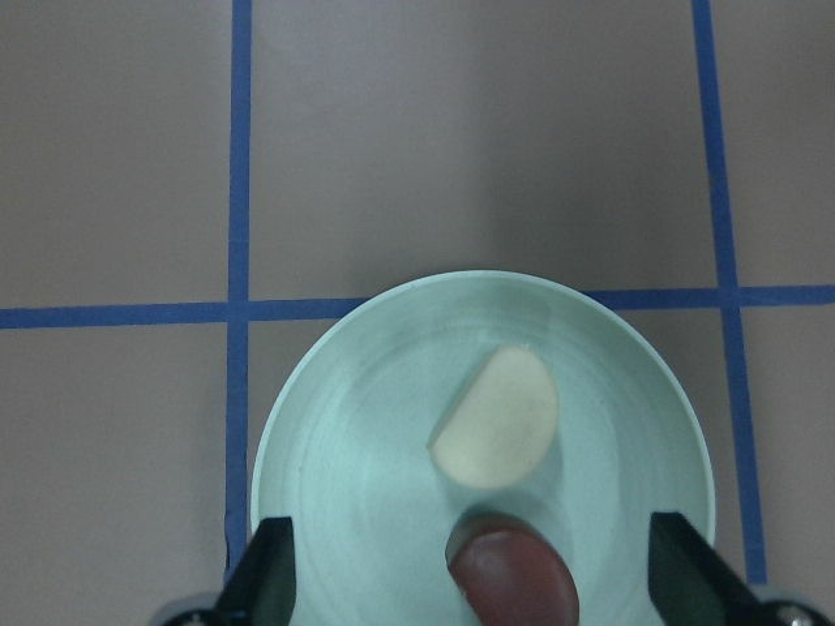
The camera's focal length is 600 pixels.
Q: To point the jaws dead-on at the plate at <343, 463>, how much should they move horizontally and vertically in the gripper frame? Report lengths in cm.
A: left by 4.8 cm and down by 2.4 cm
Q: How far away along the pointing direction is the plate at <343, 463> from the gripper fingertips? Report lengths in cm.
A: 11.7 cm
